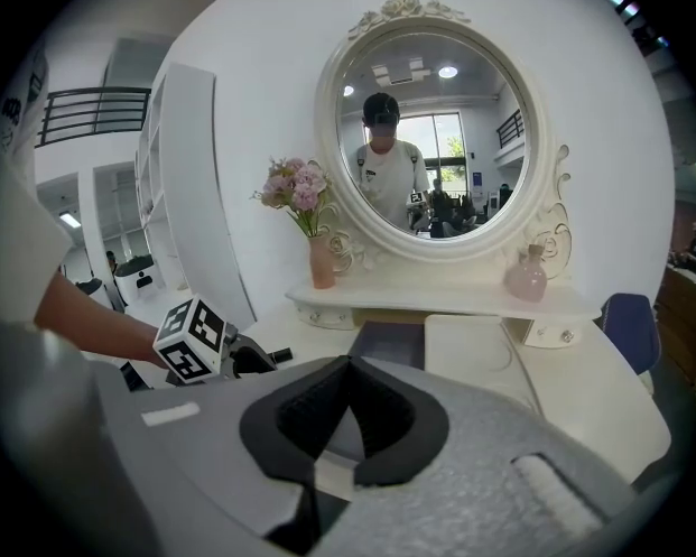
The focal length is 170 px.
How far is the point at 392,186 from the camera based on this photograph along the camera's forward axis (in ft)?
1.200

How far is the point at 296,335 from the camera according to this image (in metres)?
0.411

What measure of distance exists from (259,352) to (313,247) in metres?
0.255

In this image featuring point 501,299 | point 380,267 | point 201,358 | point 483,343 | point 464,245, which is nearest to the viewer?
point 201,358

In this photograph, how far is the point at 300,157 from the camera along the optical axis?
15.36 inches

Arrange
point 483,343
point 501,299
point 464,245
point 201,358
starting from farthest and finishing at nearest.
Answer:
point 464,245, point 501,299, point 483,343, point 201,358

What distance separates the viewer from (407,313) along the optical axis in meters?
0.324

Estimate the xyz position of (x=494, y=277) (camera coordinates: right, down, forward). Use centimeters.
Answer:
(34.2, -0.1, 32.3)

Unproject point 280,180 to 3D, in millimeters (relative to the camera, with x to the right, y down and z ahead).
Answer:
(-123, -178, 272)

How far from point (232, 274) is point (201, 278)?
0.509ft

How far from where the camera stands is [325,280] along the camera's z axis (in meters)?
0.423

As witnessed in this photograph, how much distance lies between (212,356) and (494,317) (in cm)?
42.4

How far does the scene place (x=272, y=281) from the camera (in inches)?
26.36

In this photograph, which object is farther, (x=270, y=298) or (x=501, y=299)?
(x=270, y=298)

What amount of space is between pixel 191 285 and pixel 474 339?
3.056ft

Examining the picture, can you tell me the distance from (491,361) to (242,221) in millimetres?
843

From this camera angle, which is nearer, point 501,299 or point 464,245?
point 501,299

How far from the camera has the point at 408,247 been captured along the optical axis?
36.8cm

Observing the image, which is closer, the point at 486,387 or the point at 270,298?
the point at 486,387

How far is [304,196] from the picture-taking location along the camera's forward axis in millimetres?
253

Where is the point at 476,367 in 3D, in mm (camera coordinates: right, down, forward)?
(168, 117, 176)

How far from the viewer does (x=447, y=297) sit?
0.318m

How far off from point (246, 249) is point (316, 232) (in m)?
0.472
